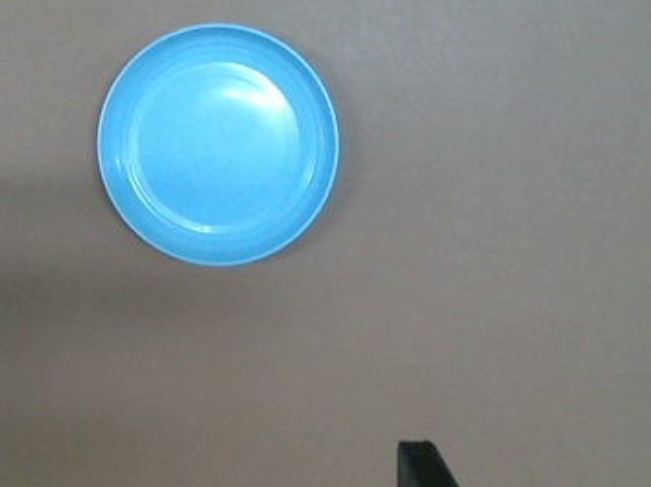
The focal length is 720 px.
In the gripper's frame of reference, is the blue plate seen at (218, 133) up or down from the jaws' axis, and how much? 5.8 centimetres up
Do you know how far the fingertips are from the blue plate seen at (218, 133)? 44.9 centimetres
